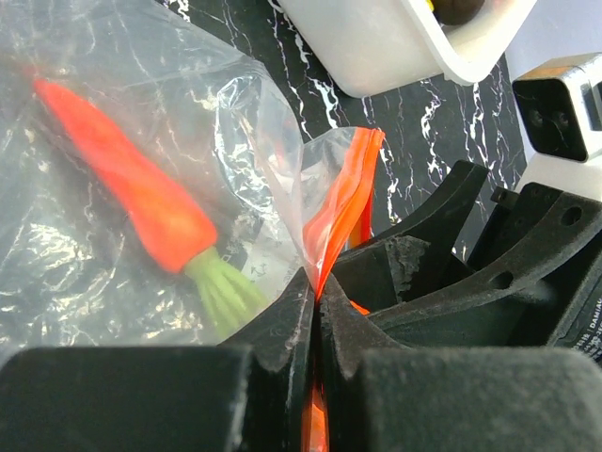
Quick one: depth of point (58, 308)?
Approximately 27.7 cm
Quick one: depth of point (77, 95)?
Approximately 28.5 cm
Quick one: depth of point (498, 143)?
Approximately 60.5 cm
Quick one: depth of point (302, 106)?
Approximately 40.1 cm
Quick one: depth of point (258, 282)?
Approximately 27.4 cm
